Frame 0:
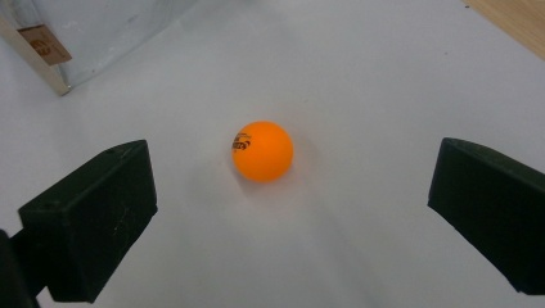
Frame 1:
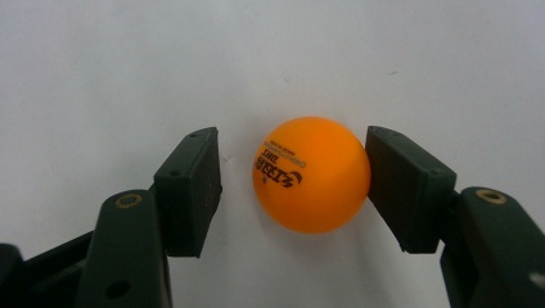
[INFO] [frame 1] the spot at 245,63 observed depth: 122 mm.
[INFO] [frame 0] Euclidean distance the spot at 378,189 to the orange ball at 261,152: 86 mm.
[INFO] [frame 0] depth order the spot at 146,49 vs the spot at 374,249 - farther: The spot at 146,49.
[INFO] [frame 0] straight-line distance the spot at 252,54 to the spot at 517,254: 218 mm.
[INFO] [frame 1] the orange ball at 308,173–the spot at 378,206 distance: 28 mm.
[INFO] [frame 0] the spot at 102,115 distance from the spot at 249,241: 159 mm.
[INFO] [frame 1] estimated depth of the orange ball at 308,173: 78 mm.
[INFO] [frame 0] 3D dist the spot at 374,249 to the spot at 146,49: 248 mm.
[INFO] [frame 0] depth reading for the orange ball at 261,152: 167 mm.
